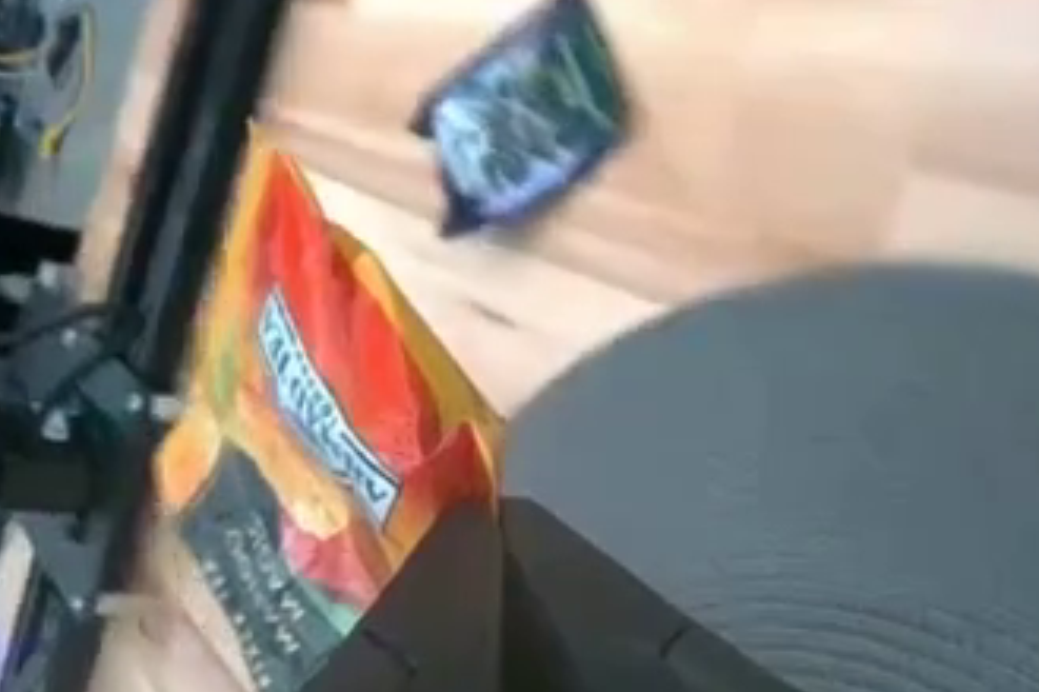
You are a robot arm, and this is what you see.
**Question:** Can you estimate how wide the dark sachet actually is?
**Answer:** Close to 69 mm.

